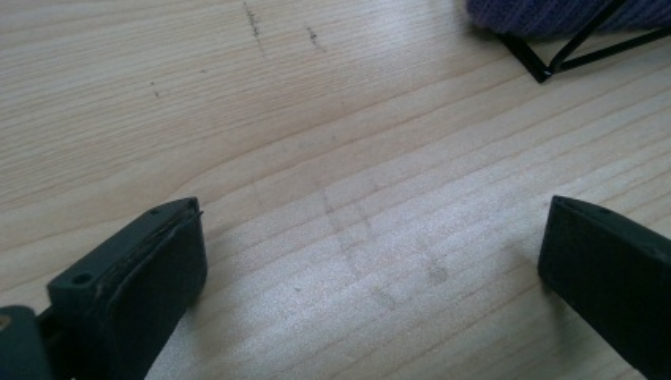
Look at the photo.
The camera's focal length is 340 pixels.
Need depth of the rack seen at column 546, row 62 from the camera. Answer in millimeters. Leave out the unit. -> 133
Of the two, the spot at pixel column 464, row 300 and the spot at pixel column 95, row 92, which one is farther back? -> spot at pixel column 95, row 92
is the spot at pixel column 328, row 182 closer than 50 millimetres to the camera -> No
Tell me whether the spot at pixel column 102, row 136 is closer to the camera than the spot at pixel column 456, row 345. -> No
